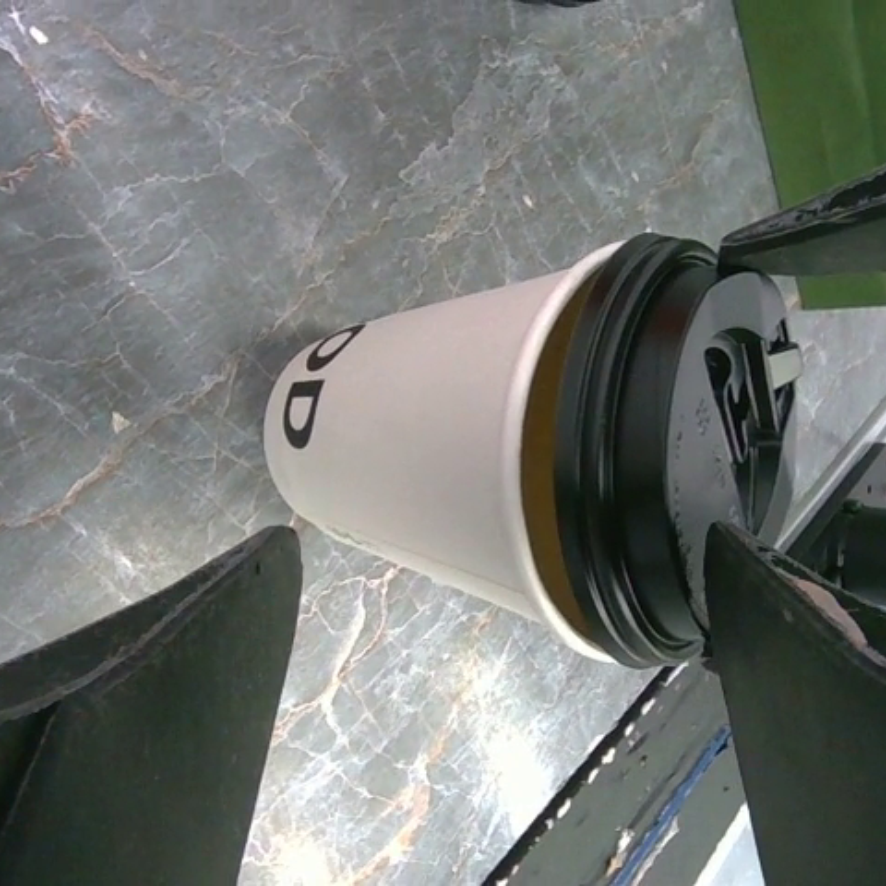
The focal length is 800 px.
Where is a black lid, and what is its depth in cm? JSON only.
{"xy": [672, 414], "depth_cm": 14.0}
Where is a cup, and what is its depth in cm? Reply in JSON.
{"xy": [521, 432], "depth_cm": 14.3}
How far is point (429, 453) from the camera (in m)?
0.159
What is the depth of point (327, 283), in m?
0.238
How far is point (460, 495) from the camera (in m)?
0.153
